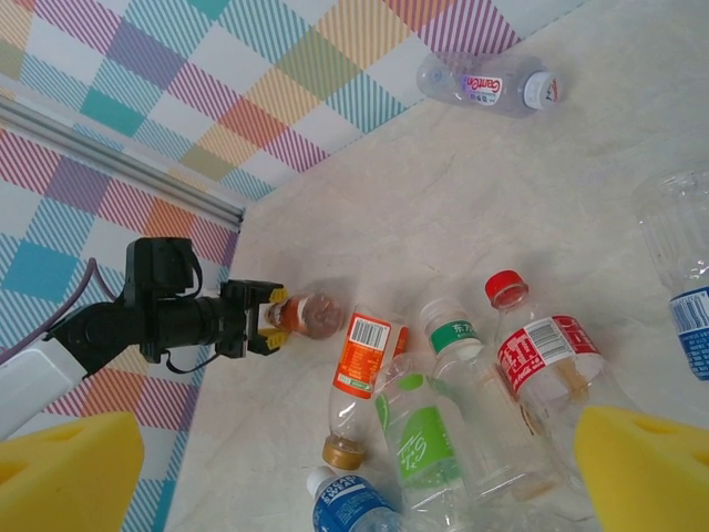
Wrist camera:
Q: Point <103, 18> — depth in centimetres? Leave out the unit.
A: 55.4
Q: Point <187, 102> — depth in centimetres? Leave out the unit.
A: 67.9
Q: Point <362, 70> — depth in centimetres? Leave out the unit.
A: 57.4
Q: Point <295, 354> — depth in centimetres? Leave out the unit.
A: 60.0
